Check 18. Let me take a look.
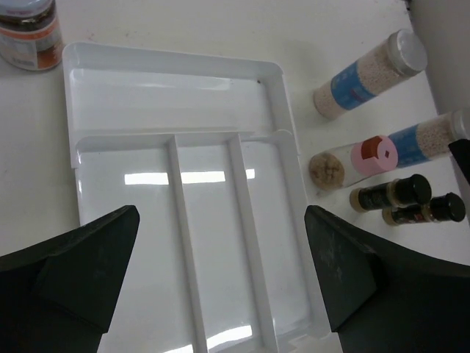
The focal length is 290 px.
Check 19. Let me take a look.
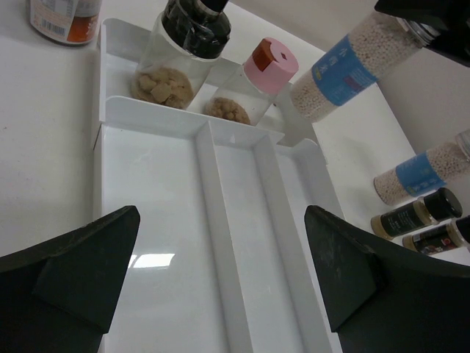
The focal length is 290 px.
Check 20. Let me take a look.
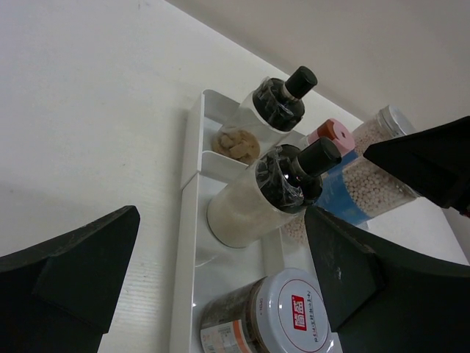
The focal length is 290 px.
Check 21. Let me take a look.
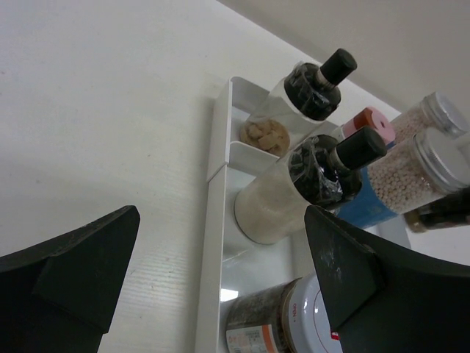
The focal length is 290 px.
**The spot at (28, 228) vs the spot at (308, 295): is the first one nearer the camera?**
nope

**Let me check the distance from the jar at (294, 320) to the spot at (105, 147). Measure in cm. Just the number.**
20.8

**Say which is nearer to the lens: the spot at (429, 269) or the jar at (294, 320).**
spot at (429, 269)

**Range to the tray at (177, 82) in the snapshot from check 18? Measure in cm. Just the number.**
37.2

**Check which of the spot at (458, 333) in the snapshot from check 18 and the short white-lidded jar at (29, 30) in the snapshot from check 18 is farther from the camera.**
short white-lidded jar at (29, 30) in the snapshot from check 18

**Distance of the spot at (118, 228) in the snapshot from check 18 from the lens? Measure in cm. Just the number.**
12.8

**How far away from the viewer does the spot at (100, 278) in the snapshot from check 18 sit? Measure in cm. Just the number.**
11.0

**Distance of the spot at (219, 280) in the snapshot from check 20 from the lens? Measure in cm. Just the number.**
27.4

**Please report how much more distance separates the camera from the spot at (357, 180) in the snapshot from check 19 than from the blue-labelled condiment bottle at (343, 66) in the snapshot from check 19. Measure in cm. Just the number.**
16.9

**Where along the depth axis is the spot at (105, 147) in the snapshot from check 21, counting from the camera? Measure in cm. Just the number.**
25.8

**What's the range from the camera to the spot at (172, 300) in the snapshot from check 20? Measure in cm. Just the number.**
24.2

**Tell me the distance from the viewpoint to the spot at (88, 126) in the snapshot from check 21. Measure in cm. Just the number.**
26.0

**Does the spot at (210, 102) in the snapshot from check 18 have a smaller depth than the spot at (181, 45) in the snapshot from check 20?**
yep

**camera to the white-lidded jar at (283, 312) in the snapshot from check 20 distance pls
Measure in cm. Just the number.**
17.8

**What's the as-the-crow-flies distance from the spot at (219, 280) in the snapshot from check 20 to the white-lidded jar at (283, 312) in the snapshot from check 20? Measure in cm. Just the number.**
10.6

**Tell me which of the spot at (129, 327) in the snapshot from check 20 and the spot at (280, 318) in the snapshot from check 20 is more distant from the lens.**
spot at (129, 327) in the snapshot from check 20

